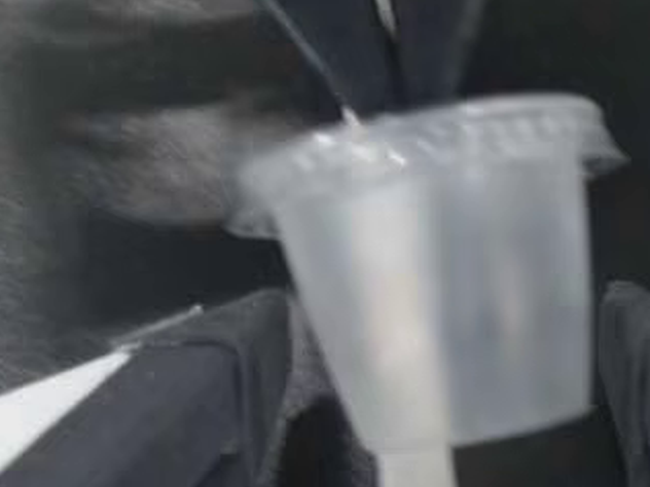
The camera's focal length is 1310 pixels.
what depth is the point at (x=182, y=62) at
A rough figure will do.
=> 8 in.
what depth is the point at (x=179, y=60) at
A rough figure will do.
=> 8 in.
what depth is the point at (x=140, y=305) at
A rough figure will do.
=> 7 in.
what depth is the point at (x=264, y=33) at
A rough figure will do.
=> 8 in.
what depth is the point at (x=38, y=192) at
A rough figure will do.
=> 7 in.
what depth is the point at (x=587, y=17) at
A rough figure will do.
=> 7 in.
